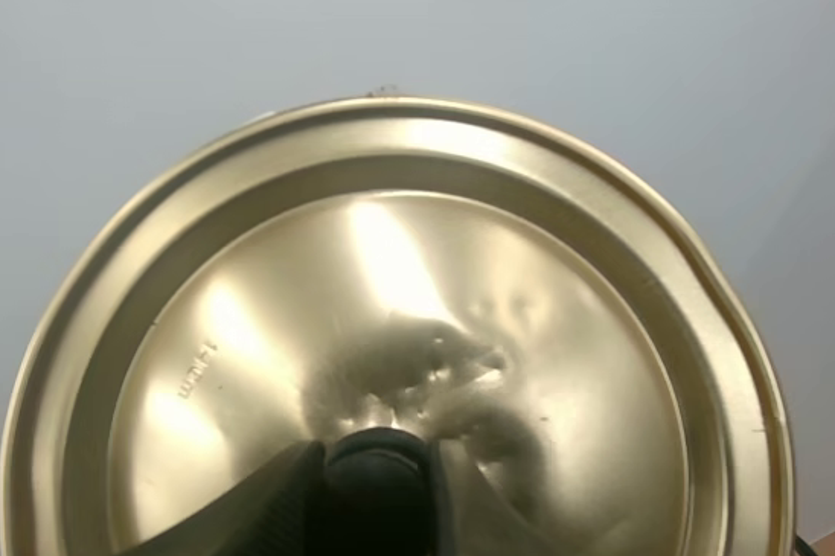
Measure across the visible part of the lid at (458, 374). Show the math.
Actual size ≈ 16.5 cm
Edges: (44, 322), (784, 416)
Size in the image = √((784 - 44)² + (416 - 322)²) = 746 px
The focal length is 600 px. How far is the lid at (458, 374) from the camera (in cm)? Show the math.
Distance = focal length · actual size / size in the image = 600 · 16.5 / 746 = 13.3 cm
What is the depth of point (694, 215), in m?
0.49
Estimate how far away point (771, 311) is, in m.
0.54
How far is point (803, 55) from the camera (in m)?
0.46
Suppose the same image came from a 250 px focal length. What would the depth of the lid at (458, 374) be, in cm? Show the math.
Distance = focal length · actual size / size in the image = 250 · 16.5 / 746 = 5.5 cm
